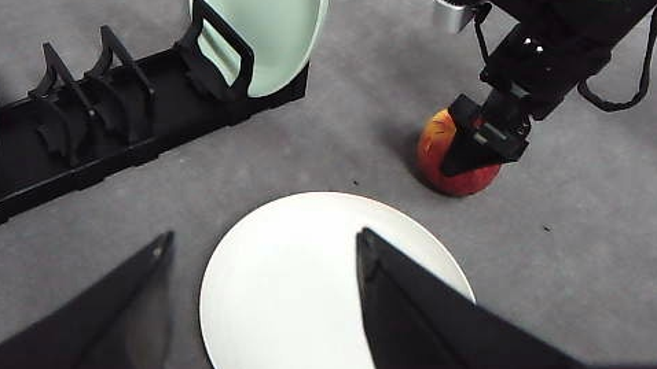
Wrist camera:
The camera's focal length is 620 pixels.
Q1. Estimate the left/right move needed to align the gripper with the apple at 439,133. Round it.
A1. The lateral move that lines the hand up with the apple at 439,133 is 15 cm right.

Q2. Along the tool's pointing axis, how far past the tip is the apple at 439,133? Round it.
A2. The fingertips would draw level with the apple at 439,133 after a forward move of 39 cm.

